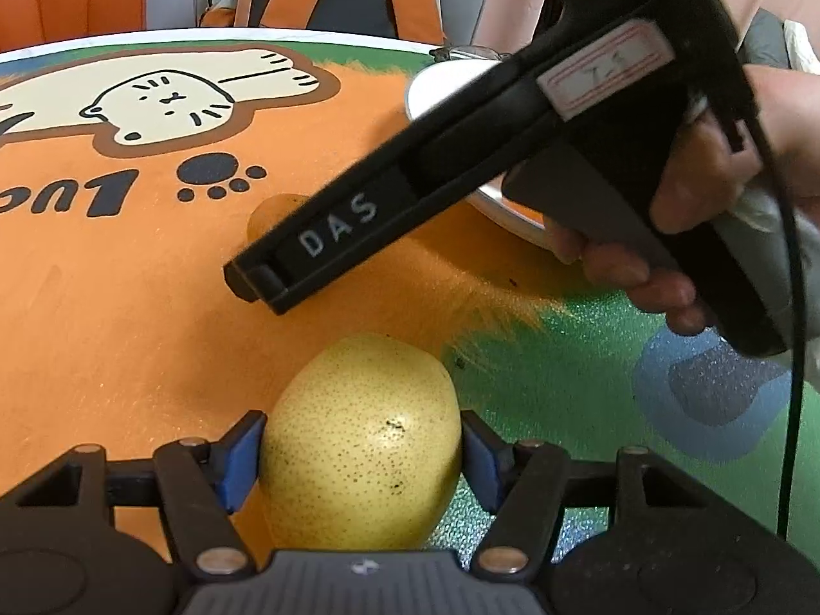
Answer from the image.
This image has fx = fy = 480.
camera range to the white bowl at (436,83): 292 mm.
